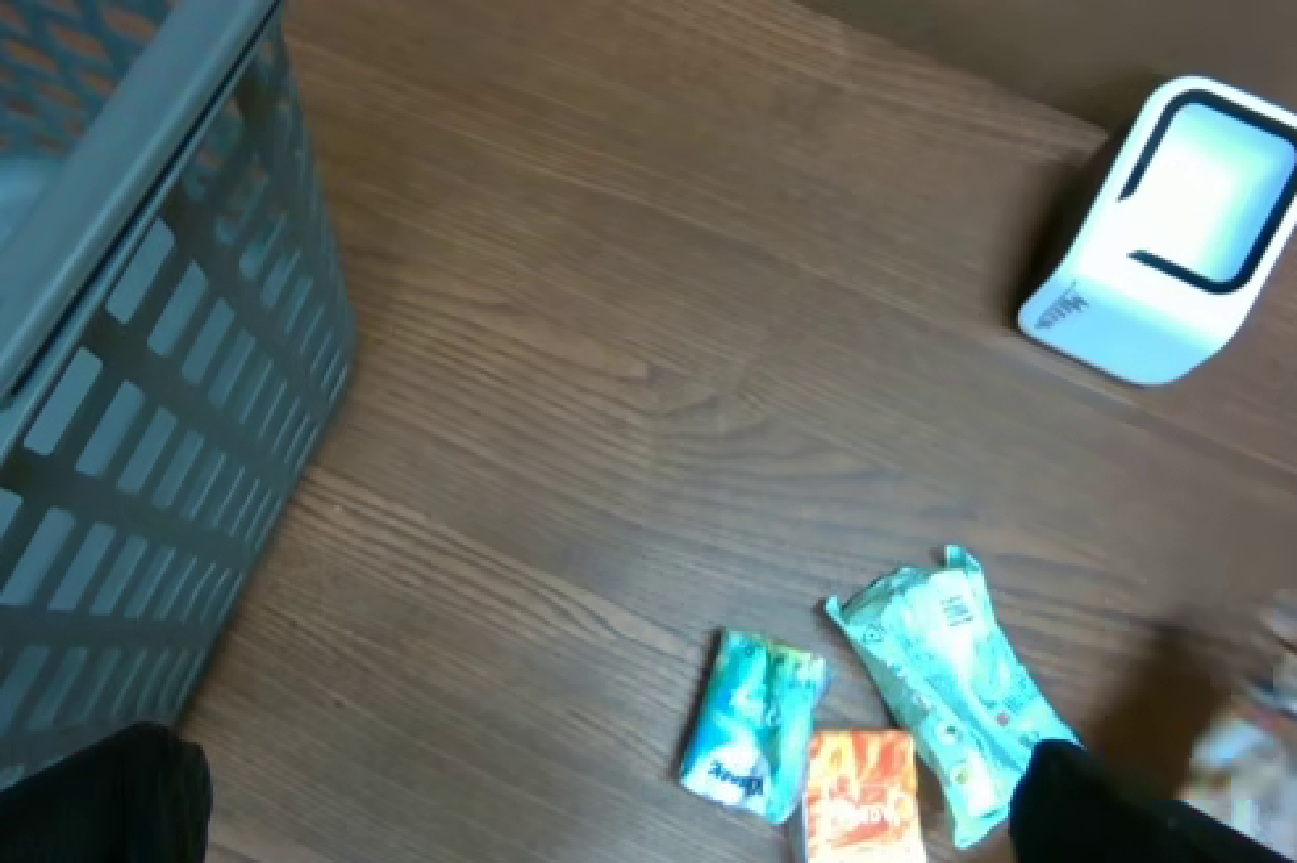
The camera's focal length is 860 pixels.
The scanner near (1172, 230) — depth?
I'd estimate 0.410 meters.
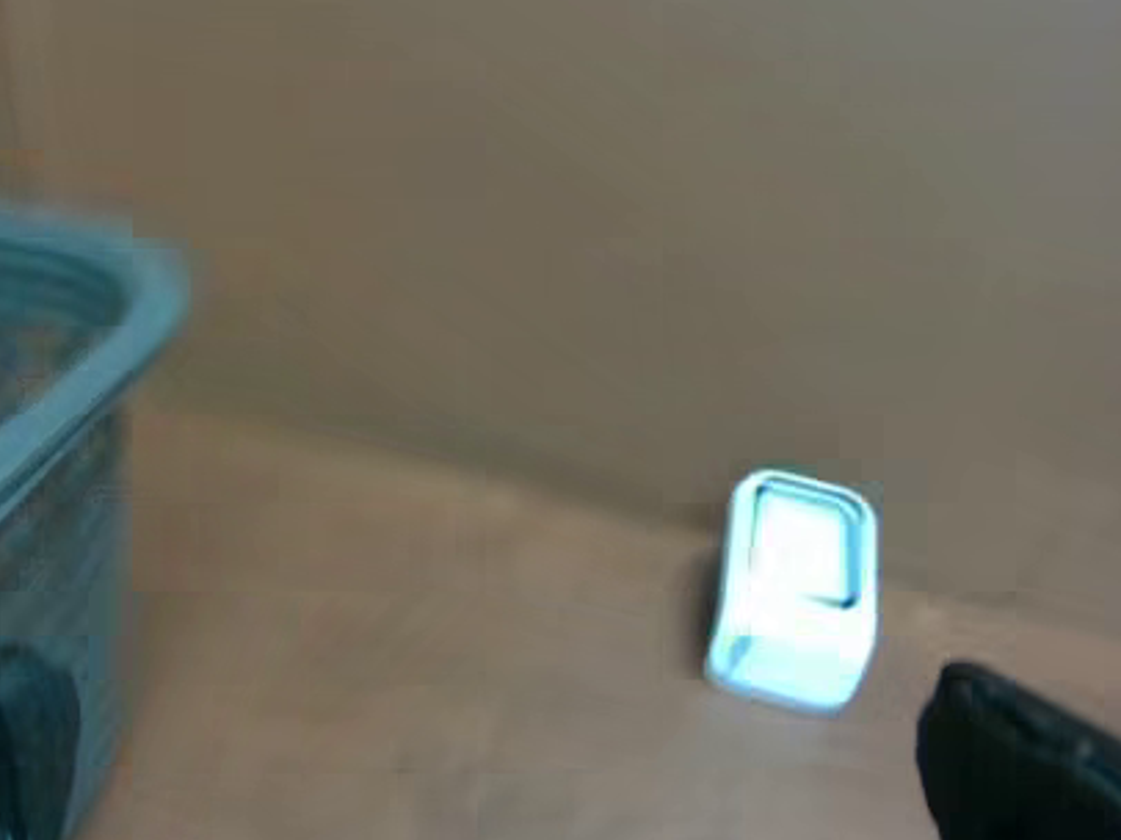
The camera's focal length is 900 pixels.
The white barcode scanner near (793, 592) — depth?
I'd estimate 0.548 meters.
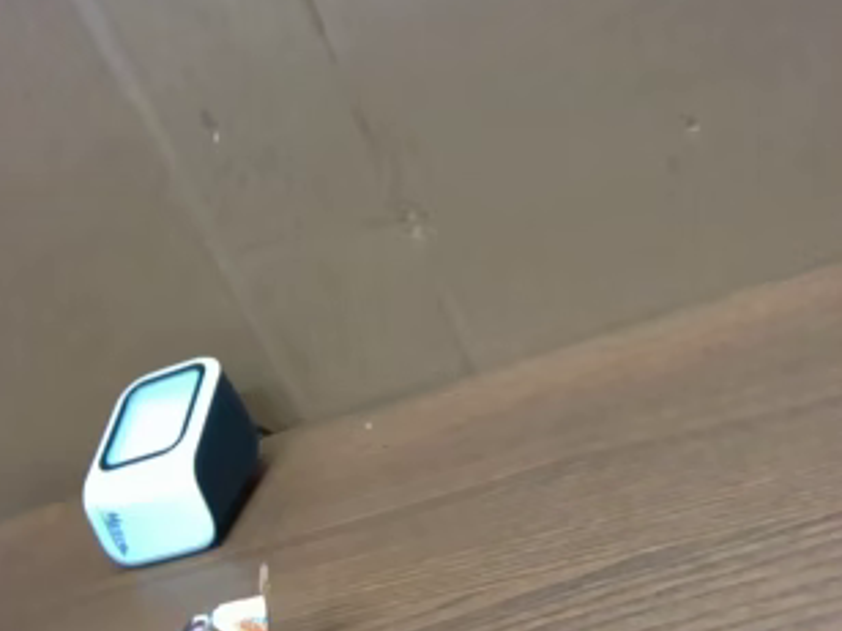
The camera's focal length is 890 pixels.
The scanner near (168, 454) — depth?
I'd estimate 0.569 meters.
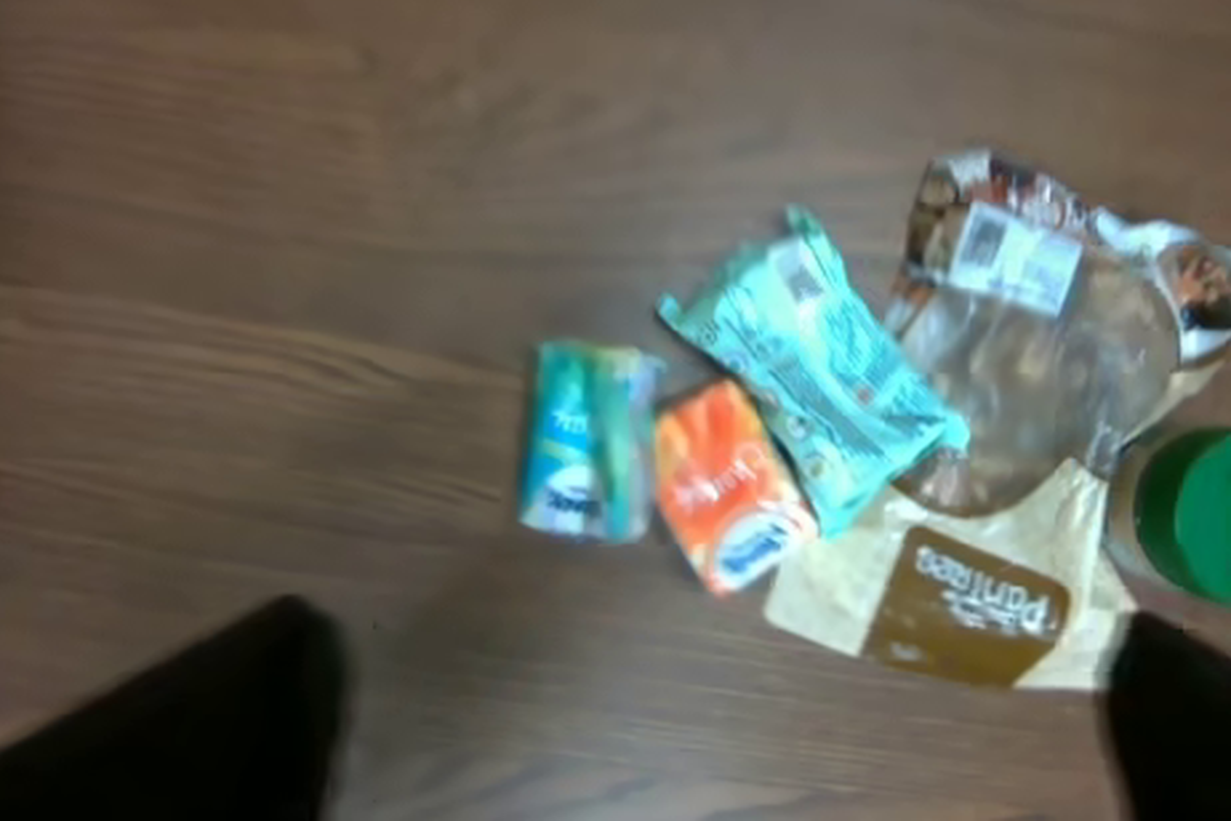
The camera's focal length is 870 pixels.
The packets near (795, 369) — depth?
I'd estimate 0.361 meters.
